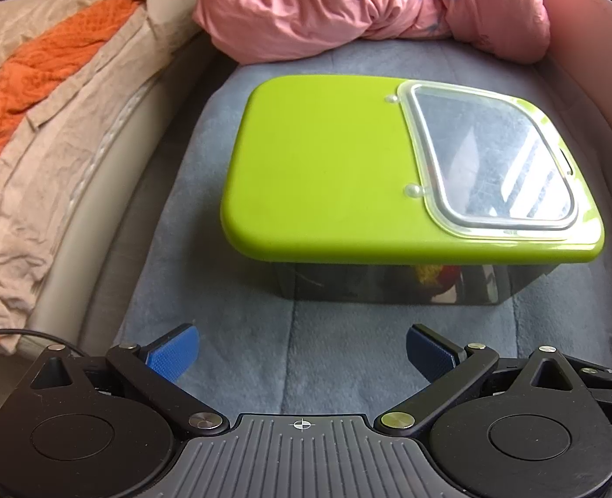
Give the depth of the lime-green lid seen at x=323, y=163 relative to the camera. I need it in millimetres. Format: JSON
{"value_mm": 263}
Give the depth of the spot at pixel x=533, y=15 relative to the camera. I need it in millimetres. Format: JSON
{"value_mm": 452}
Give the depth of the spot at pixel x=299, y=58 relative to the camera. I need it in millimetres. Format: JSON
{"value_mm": 622}
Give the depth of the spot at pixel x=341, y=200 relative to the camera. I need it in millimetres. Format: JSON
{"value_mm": 245}
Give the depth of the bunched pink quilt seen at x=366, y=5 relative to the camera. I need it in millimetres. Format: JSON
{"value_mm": 487}
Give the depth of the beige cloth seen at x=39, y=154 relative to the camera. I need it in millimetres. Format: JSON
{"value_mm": 420}
